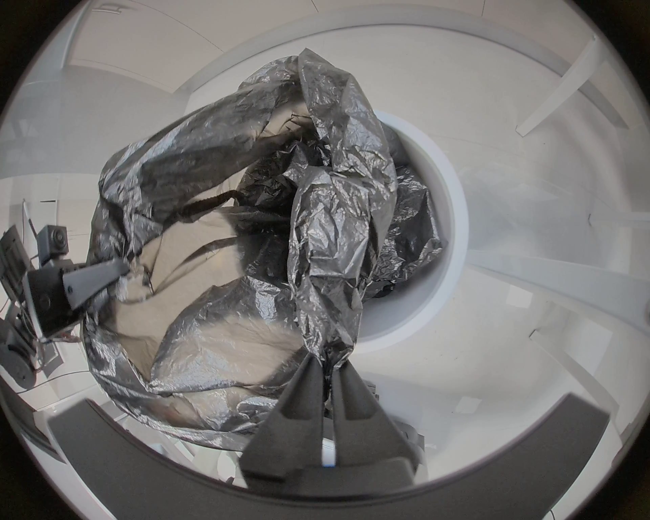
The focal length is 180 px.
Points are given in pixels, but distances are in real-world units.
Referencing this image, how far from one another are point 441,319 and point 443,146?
381mm

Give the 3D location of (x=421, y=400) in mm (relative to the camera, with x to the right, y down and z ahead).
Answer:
(268, 390, 365)

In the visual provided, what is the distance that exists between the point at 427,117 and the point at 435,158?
33.7 cm

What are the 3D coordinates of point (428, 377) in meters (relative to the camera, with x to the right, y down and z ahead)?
(0.267, 0.303, 0.356)

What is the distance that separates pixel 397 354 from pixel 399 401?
0.167 metres

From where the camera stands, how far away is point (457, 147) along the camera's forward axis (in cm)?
28.1

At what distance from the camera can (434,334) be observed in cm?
34.5

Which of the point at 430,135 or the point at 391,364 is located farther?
the point at 391,364

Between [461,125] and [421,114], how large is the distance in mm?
95

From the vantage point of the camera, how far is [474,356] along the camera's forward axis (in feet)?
1.025

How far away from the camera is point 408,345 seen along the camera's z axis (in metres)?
0.369

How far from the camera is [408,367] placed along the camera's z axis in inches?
14.67

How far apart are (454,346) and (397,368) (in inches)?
5.92

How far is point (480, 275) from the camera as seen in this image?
299 mm

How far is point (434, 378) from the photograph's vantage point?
351mm

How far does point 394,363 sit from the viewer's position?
0.385 metres

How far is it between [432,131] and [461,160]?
90 mm

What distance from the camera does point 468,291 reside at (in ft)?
1.022

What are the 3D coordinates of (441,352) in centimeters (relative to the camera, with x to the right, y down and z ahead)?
(28.0, 22.2, 34.2)
